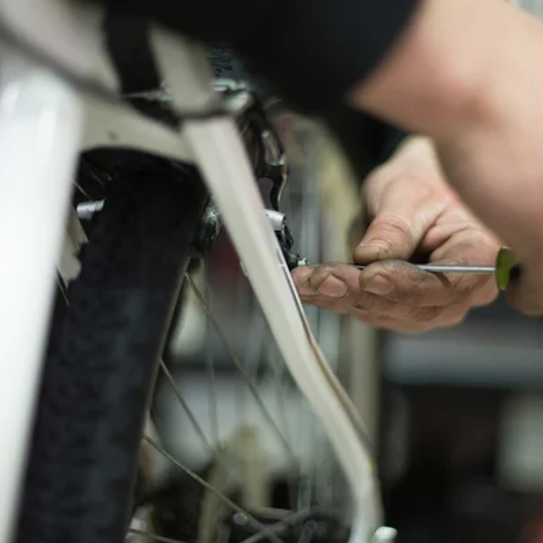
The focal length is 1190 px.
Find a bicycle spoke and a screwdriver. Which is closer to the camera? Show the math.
Bicycle spoke: pixel (245, 375), depth: about 69.5 cm
Screwdriver: pixel (497, 269), depth: about 56.1 cm
Depths: 56.1 < 69.5
Closer: screwdriver
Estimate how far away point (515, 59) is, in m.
0.460
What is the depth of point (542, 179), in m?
0.463
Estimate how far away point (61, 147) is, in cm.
43.1
